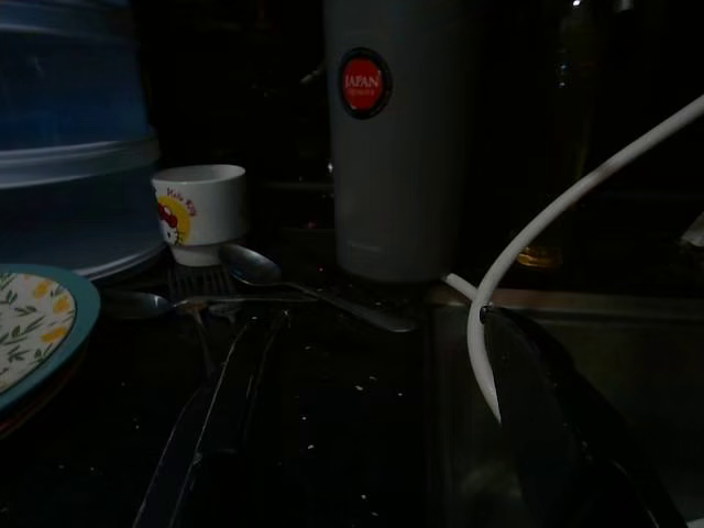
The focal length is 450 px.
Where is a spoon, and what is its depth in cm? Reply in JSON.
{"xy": [250, 266], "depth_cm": 38.5}
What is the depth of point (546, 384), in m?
0.08
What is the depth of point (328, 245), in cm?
44.3
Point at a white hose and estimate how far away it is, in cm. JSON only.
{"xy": [480, 296], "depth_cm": 30.6}
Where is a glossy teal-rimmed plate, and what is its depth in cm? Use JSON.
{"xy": [86, 299], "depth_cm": 27.2}
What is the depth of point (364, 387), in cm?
25.5
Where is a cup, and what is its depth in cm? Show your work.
Location: (199, 197)
Edge pixels: (160, 217), (245, 213)
Size in pixels = √((245 - 160)² + (217 - 213)²) = 85 px
True size ≈ 7.3 cm
Distance from the camera = focal length · true size / size in pixels = 450 · 7.3 / 85 = 38.6 cm
